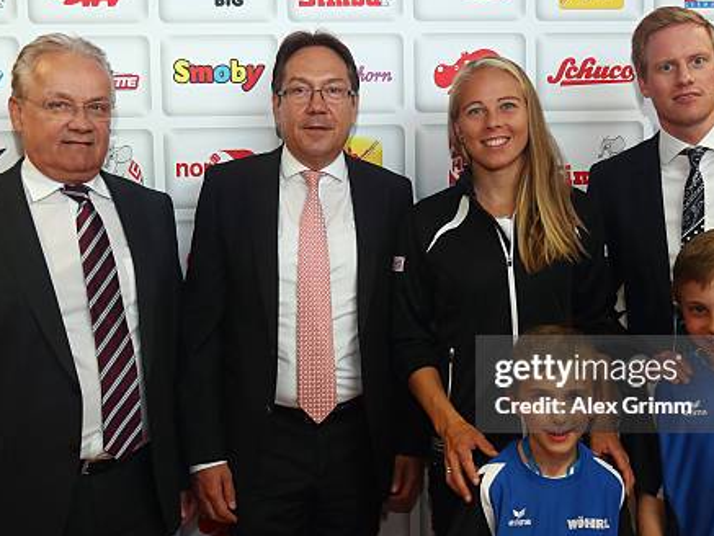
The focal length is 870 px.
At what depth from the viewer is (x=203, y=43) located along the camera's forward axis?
2.81 m

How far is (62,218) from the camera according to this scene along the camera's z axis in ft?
7.10

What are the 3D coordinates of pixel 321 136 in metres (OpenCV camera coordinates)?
(-0.09, -0.34, 2.30)

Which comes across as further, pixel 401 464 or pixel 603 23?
pixel 603 23

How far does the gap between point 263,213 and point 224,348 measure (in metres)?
0.38

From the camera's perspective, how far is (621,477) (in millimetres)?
1928

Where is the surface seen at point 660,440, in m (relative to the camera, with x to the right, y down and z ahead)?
(0.69, 0.39, 1.95)

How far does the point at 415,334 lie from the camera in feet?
7.14

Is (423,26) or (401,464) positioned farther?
(423,26)

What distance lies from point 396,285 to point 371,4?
1.09 metres

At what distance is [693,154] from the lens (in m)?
2.31

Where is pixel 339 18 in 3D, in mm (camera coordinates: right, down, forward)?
(-57, -804, 2828)

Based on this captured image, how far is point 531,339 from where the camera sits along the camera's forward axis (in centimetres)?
198

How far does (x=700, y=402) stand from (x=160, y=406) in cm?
129

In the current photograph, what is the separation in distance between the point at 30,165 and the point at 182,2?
89 centimetres

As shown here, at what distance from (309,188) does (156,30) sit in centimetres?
86

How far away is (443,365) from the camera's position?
7.03 ft

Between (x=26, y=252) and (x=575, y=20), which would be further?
(x=575, y=20)

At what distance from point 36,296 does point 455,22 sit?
1588 mm

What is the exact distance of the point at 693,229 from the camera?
2.26m

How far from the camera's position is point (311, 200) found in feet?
7.72
